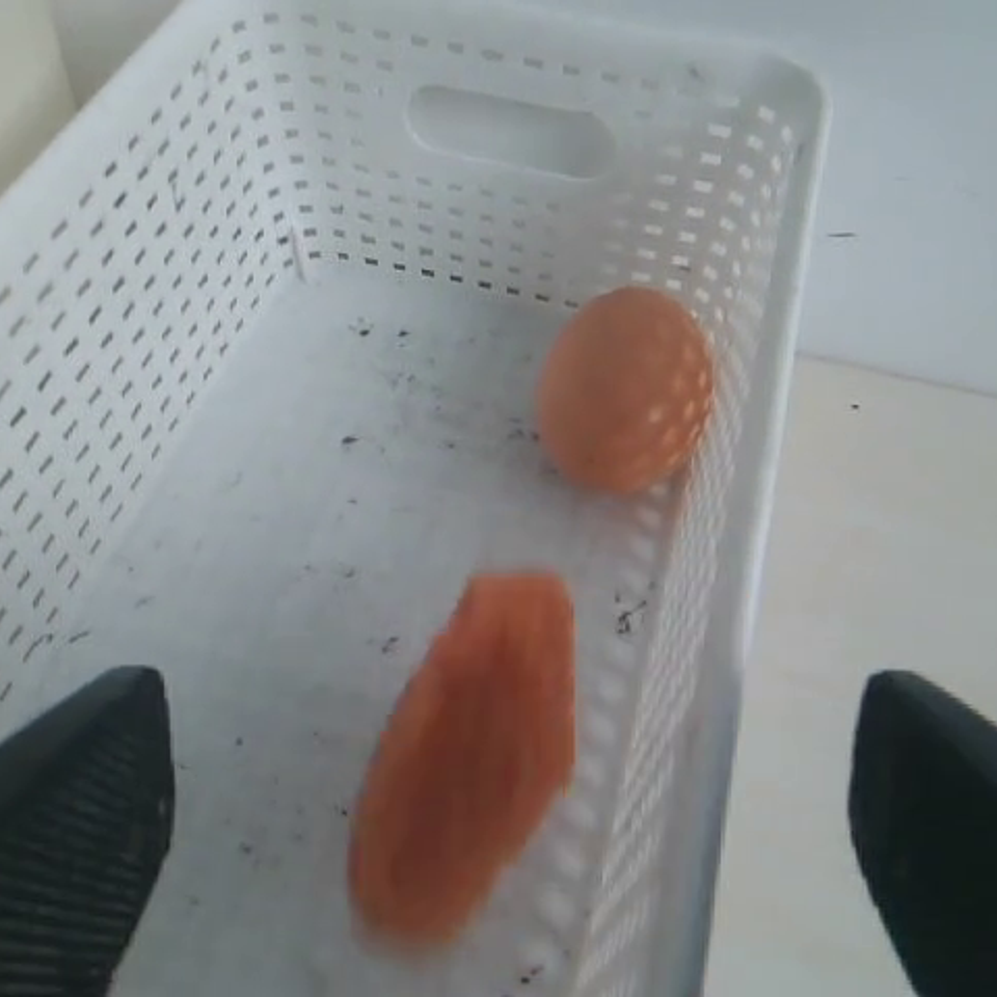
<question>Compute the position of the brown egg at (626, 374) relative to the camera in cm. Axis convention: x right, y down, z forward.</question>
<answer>(2.8, -2.0, 23.9)</answer>
